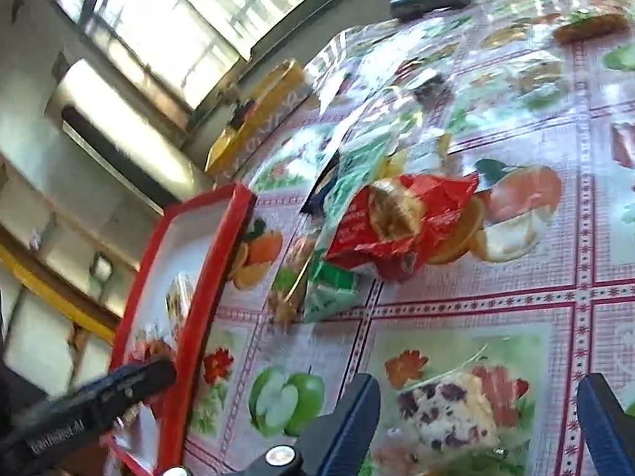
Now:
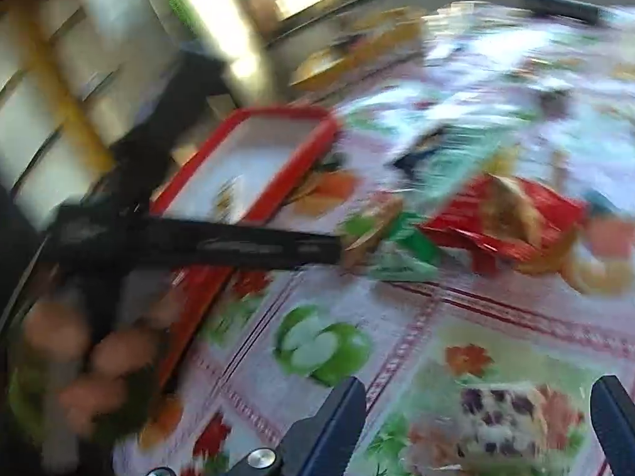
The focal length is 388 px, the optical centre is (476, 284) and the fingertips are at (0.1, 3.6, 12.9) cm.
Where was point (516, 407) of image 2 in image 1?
[447, 397]
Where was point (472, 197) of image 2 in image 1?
[357, 212]
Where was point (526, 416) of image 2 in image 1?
[459, 402]
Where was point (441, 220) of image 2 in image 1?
[337, 245]
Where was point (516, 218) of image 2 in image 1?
[397, 216]
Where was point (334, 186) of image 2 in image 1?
[262, 250]
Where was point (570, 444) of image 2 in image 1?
[519, 416]
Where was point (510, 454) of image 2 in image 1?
[456, 446]
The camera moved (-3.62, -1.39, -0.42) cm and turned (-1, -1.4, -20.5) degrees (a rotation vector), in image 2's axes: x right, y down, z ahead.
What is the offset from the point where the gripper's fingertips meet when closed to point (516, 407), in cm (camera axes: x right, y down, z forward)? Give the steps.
Same point in image 1: (447, 397)
Lens distortion: small
With the camera's turn undone = (447, 397) rotated by (1, 1.4, 20.5) degrees = (420, 374)
Disparity in x = 420 - 516 = -96 px
Pixels from centre = 420 - 476 = -56 px
Depth = (focal length × move right - pixels from centre × move ahead) / disparity = (388 × (-3.62) - (-56) × (-0.42)) / (-96) = (-1404.56 - 23.52) / (-96) = -1428.08 / (-96) = 14.9 cm
Right of the camera ≈ 1.6 cm
Down from the camera ≈ 4.9 cm
From the fingertips = (right, down, depth) - fingertips = (1.6, 4.9, 14.9) - (0.1, 3.6, 12.9) = (1.5, 1.3, 2.0) cm
Between the fingers? maybe
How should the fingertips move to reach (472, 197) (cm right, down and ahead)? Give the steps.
Same point in image 1: (357, 212)
Lens distortion: small
With the camera's turn undone = (357, 212) rotated by (1, 1.4, 20.5) degrees = (400, 170)
Disparity in x = 400 - 472 = -72 px
Pixels from centre = 400 - 476 = -76 px
Depth = (focal length × move right - pixels from centre × move ahead) / disparity = (388 × (-3.62) - (-76) × (-0.42)) / (-72) = (-1404.56 - 31.92) / (-72) = -1436.48 / (-72) = 20.0 cm
Right of the camera = (x - centre x) × depth / focal length = (472 - 476) × 20.0 / 388 = -0.2 cm
Down from the camera = (y - centre y) × depth / focal length = (197 - 284) × 20.0 / 388 = -4.5 cm
From the fingertips = (right, down, depth) - fingertips = (-0.2, -4.5, 20.0) - (0.1, 3.6, 12.9) = (-0.3, -8.1, 7.1) cm
Between the fingers? no
